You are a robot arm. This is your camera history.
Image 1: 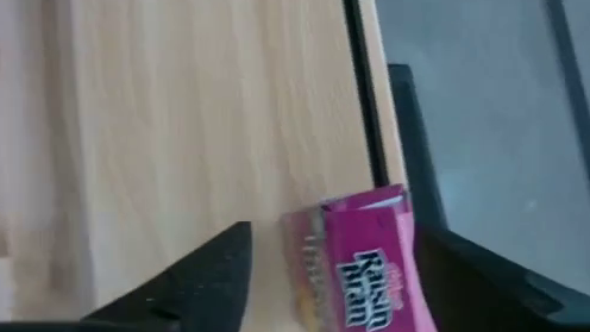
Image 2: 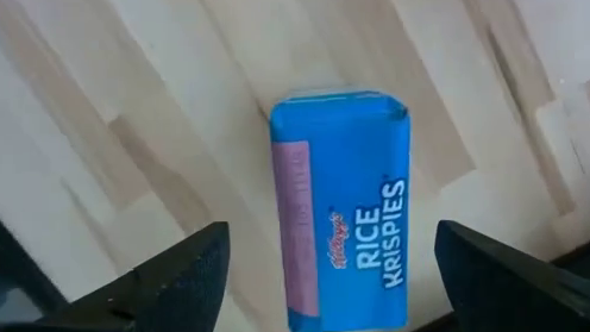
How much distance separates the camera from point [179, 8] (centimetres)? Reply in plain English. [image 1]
Judging by eye, point [179, 8] is 28.5 cm from the camera.
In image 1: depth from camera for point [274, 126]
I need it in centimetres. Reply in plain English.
Point [274, 126] sits 28.2 cm from the camera.
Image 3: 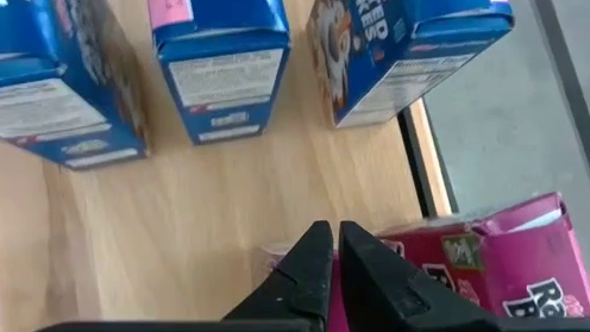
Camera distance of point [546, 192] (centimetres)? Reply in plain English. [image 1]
Relative to the camera, point [546, 192] sits at a depth of 127.7 cm.
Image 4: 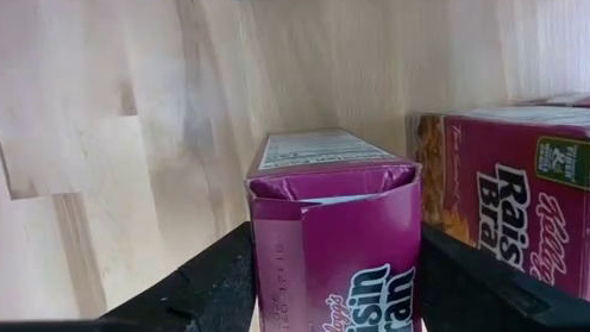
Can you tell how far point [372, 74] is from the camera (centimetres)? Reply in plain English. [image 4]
The camera is separated from point [372, 74] by 20.4 cm.
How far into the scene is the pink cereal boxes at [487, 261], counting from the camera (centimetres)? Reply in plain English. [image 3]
From where the picture was taken, the pink cereal boxes at [487, 261] are about 11.8 cm away.
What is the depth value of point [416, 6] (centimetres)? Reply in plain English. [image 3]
From the lens, point [416, 6] is about 13.2 cm away.
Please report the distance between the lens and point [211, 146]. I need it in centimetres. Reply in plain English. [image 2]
Measured from the camera, point [211, 146] is 23.2 cm away.
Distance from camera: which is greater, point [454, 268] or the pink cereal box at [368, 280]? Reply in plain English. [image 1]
Of point [454, 268] and the pink cereal box at [368, 280], the more remote from the camera is the pink cereal box at [368, 280].
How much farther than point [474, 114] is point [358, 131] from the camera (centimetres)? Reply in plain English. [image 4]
Subtracting the depth of point [474, 114] from that of point [358, 131] gives 5.4 cm.
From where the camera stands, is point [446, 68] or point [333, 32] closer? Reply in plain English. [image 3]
Between point [446, 68] and point [333, 32], the one that comes first in depth is point [446, 68].
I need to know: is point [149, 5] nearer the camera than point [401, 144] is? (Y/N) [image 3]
Y.
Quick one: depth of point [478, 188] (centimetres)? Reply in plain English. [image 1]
Point [478, 188] has a depth from the camera of 124.3 cm.
